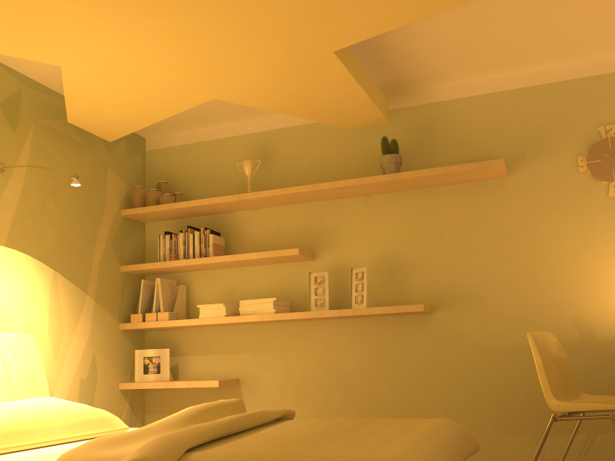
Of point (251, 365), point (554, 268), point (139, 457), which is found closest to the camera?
point (139, 457)

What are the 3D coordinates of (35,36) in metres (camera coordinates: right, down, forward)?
(-1.21, -0.86, 2.82)

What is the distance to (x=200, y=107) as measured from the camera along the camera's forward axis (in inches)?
170

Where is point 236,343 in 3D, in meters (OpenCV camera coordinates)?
(-0.49, 0.78, 4.33)

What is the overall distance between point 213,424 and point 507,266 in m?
2.25

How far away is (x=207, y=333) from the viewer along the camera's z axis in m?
4.42

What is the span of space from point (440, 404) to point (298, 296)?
1.14m

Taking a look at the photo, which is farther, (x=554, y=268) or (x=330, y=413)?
(x=330, y=413)

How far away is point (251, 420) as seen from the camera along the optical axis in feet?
8.32

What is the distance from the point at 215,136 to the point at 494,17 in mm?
2173

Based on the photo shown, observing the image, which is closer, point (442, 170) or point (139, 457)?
point (139, 457)

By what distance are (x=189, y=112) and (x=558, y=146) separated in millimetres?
2428

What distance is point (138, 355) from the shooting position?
14.1ft

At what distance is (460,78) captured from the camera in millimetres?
4021

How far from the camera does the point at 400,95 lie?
13.9ft

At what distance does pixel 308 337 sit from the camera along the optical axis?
416cm

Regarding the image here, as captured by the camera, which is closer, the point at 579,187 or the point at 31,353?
the point at 31,353

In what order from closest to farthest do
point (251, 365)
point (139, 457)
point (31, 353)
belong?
point (139, 457), point (31, 353), point (251, 365)

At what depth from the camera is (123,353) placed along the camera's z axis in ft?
14.2

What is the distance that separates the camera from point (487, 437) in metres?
3.68

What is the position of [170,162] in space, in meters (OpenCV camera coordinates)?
(-1.03, -0.51, 4.76)

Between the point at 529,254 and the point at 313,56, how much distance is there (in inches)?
69.6

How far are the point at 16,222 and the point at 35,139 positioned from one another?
54cm
